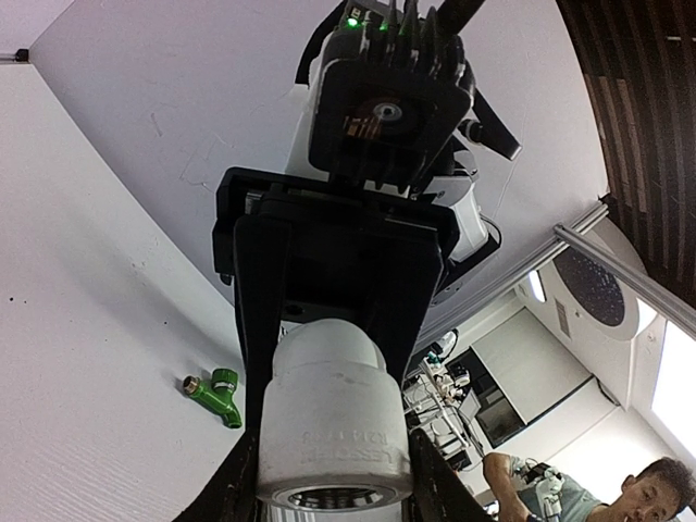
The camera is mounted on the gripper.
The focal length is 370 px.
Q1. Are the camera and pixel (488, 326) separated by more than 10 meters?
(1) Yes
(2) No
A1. (2) No

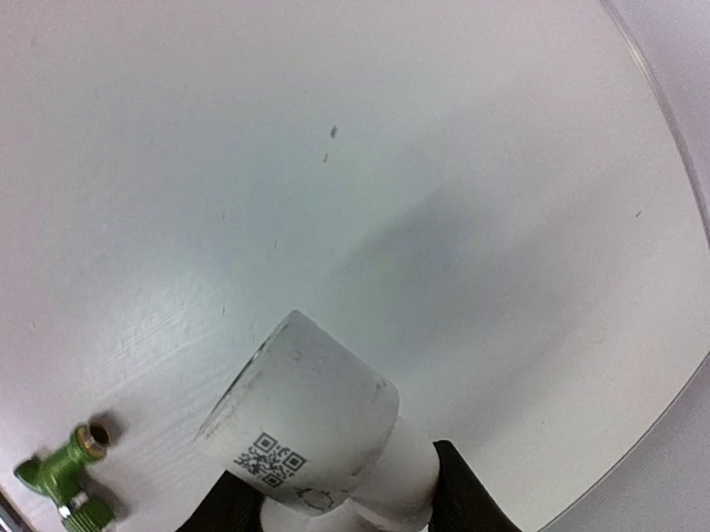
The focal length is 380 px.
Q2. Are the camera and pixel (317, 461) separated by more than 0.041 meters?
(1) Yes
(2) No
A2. (1) Yes

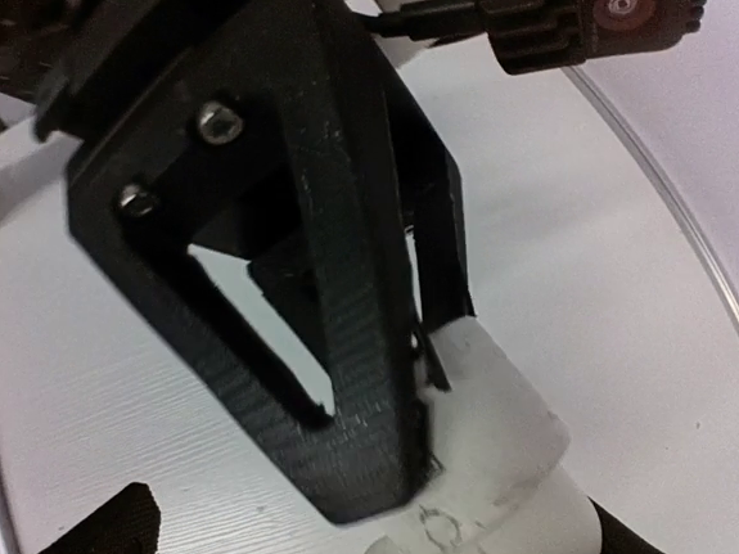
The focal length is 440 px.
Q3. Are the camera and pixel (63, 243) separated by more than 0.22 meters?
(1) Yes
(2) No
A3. (1) Yes

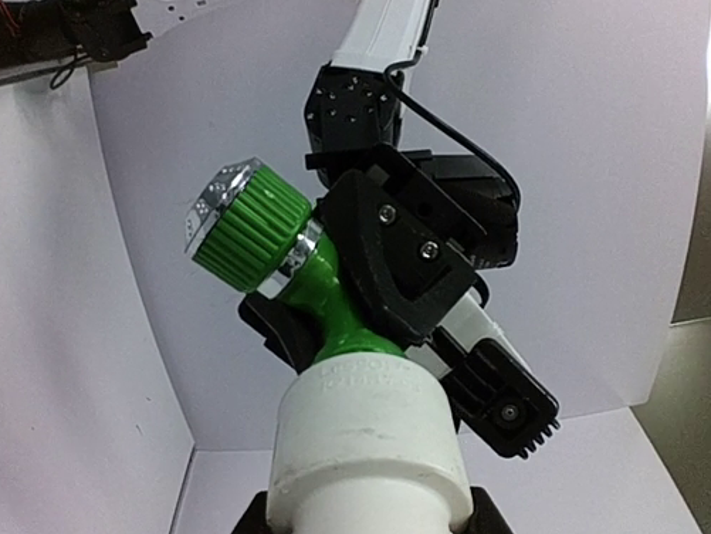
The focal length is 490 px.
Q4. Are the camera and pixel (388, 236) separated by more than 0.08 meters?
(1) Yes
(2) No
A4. (1) Yes

